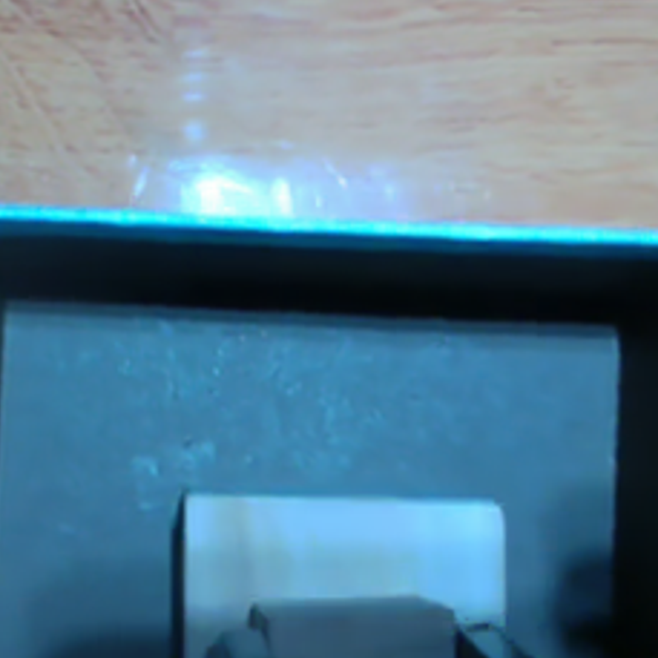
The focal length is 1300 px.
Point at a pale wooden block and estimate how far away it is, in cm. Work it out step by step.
Position in the image: (277, 547)
Edge pixels: (185, 590), (504, 590)
Size in the image = 504 - 185 = 319 px
Actual size ≈ 5.7 cm
Distance from the camera = focal length × actual size / size in the image = 1300 × 5.7 / 319 = 23.2 cm
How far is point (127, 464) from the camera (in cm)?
29.6
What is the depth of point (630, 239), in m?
0.228
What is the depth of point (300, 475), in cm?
29.5
